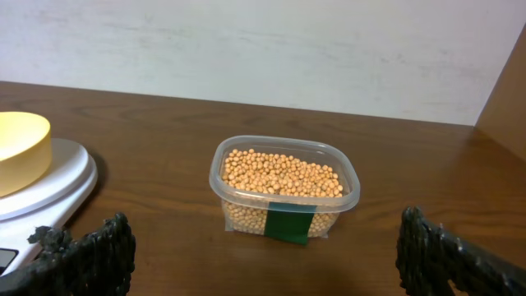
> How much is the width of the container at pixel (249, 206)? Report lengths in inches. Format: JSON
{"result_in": 5.9}
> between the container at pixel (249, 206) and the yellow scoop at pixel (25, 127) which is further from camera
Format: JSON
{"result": "yellow scoop"}
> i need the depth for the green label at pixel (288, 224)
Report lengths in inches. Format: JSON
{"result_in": 10.9}
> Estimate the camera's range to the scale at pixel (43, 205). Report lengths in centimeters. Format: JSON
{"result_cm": 26.7}
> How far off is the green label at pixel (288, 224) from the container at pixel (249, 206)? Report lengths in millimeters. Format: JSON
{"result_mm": 47}
